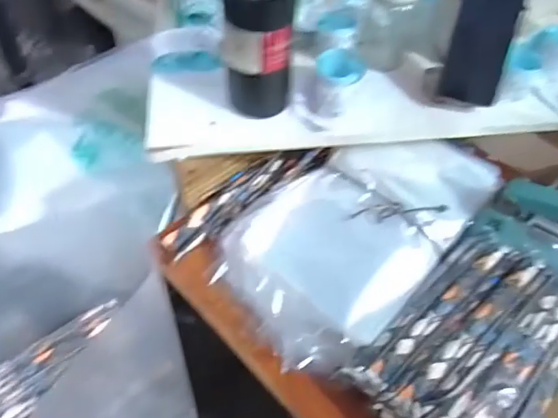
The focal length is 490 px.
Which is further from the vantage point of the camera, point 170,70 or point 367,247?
point 170,70

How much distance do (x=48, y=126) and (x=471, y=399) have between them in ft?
2.581

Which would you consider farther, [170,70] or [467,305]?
[170,70]

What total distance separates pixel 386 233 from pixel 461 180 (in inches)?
5.36

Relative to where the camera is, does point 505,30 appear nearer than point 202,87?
Yes

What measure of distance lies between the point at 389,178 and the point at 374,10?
245mm

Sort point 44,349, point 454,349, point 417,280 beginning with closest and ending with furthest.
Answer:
point 454,349 → point 417,280 → point 44,349

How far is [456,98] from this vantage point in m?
0.627

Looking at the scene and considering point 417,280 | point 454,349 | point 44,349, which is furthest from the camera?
point 44,349

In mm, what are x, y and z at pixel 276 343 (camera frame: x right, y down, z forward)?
(-2, 151, 559)

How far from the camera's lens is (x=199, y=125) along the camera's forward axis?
1.978ft

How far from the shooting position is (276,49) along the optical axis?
0.544 metres

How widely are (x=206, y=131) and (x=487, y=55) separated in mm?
370

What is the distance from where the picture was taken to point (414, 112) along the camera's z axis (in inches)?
24.26

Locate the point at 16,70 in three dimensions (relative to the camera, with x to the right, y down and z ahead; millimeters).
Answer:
(-721, -385, 1373)

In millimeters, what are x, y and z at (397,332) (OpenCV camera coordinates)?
(125, 130, 511)

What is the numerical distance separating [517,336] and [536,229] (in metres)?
0.157

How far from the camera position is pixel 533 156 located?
674 mm

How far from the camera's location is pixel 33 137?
2.863 ft

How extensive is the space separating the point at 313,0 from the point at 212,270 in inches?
17.39

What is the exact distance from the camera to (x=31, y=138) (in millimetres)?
873

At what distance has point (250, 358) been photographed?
0.561 metres

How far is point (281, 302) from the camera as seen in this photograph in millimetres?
561
